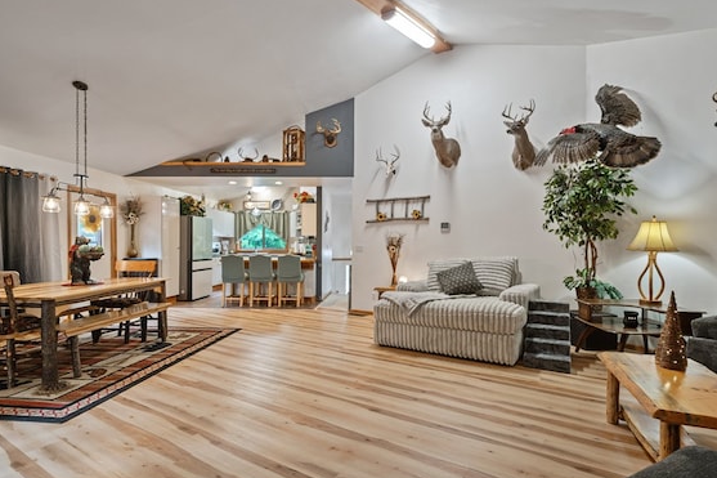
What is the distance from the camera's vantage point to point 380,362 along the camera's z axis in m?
3.66

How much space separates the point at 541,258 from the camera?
193 inches

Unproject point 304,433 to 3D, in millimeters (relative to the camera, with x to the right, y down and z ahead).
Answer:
(-296, 1070, 2216)

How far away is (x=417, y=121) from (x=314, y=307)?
347 cm

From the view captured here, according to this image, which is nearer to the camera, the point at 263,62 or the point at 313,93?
the point at 263,62

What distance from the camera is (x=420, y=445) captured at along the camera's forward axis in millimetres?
2078

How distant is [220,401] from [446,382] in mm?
1645

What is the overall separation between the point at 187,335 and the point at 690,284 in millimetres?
5340

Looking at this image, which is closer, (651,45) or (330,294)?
(651,45)

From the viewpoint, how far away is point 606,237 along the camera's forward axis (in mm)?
4233

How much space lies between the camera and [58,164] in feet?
18.2

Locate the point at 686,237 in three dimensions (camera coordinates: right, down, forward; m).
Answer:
(3.26, -0.01, 3.98)

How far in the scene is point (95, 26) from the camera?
3.43 m

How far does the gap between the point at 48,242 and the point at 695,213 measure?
23.8 ft

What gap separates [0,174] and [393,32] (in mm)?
4783

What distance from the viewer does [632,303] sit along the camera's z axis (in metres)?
3.83

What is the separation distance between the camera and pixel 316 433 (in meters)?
2.21

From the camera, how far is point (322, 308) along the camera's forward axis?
6.86 metres

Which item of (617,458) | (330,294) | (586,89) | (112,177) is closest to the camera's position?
(617,458)

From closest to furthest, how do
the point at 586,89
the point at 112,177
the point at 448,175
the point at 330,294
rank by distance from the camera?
the point at 586,89, the point at 448,175, the point at 112,177, the point at 330,294

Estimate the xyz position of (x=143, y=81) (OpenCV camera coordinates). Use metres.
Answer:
(-2.23, -1.63, 4.36)

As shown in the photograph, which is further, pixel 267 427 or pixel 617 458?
pixel 267 427

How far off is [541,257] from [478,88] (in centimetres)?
234
